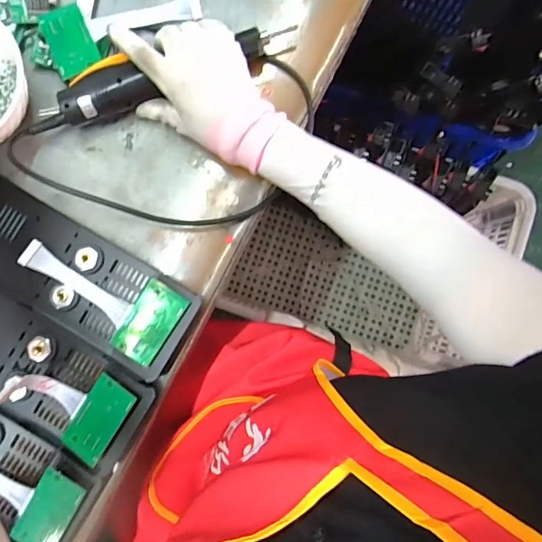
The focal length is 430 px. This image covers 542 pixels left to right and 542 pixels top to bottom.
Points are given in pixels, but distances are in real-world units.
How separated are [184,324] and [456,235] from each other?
0.848 ft

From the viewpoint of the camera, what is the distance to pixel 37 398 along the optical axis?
412mm

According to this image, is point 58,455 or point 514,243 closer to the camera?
point 58,455

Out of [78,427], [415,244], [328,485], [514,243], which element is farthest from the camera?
[514,243]

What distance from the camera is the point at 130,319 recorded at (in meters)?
0.408

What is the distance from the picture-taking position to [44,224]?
1.381ft

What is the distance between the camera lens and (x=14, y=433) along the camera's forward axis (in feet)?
1.348

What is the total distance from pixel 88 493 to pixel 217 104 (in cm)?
39.1

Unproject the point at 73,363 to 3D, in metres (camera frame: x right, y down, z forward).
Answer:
(-0.200, 0.093, 0.420)

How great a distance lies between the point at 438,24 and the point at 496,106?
0.513 metres

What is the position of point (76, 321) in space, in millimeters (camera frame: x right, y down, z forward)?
(-195, 51, 416)

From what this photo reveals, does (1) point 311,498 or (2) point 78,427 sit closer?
(1) point 311,498

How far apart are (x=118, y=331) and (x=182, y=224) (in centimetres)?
12.5

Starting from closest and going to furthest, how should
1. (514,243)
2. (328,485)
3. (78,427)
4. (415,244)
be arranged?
(328,485) < (415,244) < (78,427) < (514,243)

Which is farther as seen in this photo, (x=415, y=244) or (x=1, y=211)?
(x=1, y=211)

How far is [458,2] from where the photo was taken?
3.544 feet

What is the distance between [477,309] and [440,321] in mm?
31

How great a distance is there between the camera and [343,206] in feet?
1.281

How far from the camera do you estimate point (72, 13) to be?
42.5 cm

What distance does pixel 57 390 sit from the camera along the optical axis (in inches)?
16.00

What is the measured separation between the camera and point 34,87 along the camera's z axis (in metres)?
0.437

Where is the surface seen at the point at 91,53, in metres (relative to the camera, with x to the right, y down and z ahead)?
(-0.184, -0.223, 0.420)

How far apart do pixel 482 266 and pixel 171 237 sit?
287 mm
